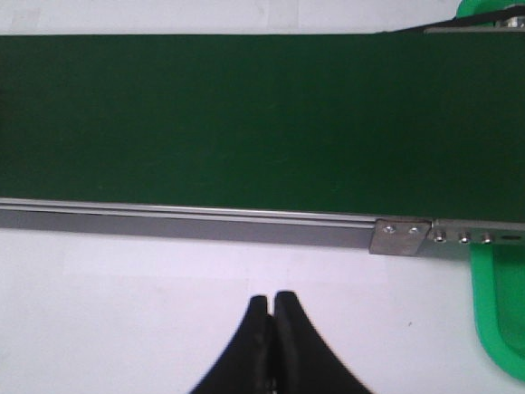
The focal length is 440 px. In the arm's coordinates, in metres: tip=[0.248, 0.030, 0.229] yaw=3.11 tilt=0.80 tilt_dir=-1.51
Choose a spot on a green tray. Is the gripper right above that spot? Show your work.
Green tray: pixel (517, 280)
Going straight down, the gripper lands at: (309, 375)
Gap right in the picture ≈ 0.152 m
Gap up in the picture ≈ 0.066 m
Picture right, in the arm's axes = (cos(yaw), sin(yaw)) = (cos(3.11), sin(3.11)) = (-1.000, 0.032)
Picture up, in the arm's axes = (-sin(yaw), cos(yaw)) = (-0.032, -1.000)
Move = gap right × picture right + gap up × picture up = 0.152 × (-1.000, 0.032) + 0.066 × (-0.032, -1.000) = (-0.154, -0.061) m
New position = tip + move = (0.248, 0.030) + (-0.154, -0.061) = (0.094, -0.031) m
Length of the move = √((-0.154)² + (-0.061)²) = 0.166 m
Lined up (within 0.02 m)? 0.166 ≥ 0.02, so no
